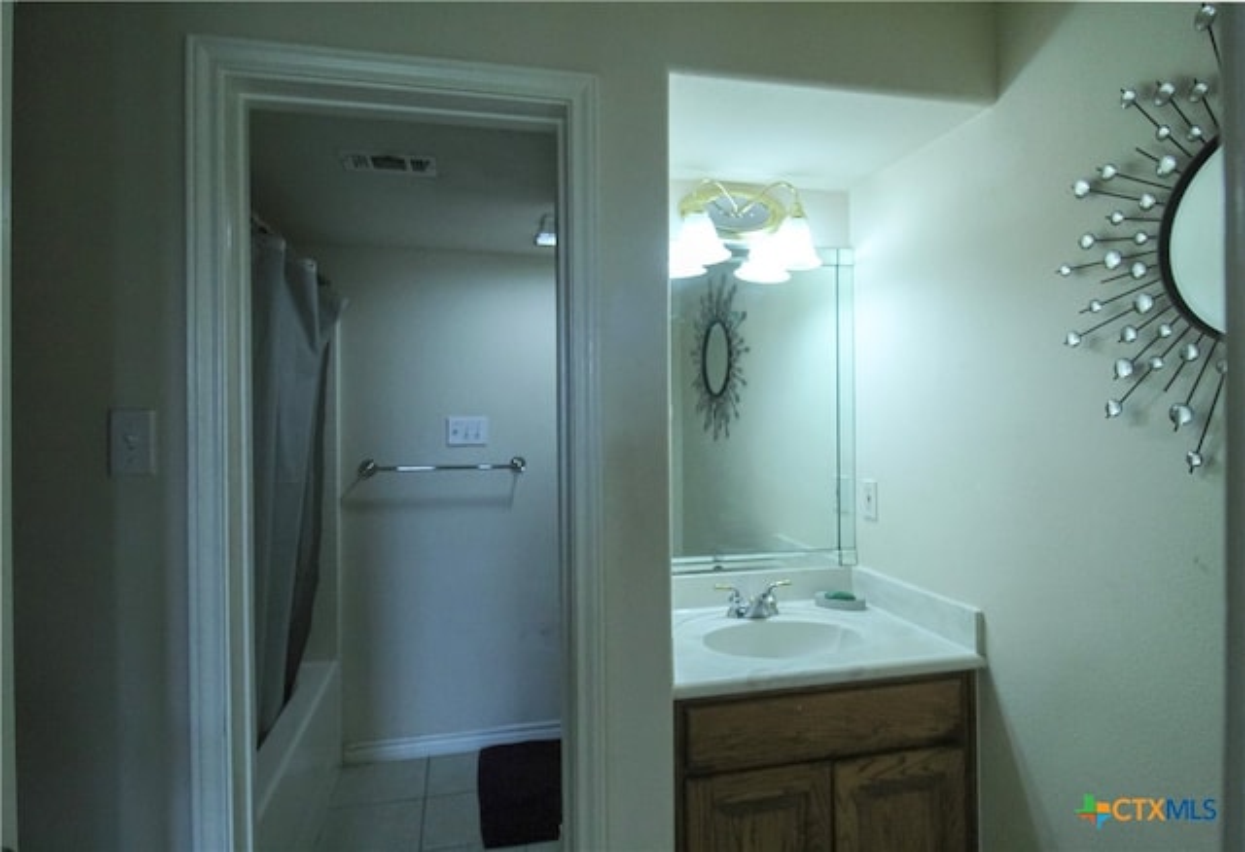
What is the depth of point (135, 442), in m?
1.081
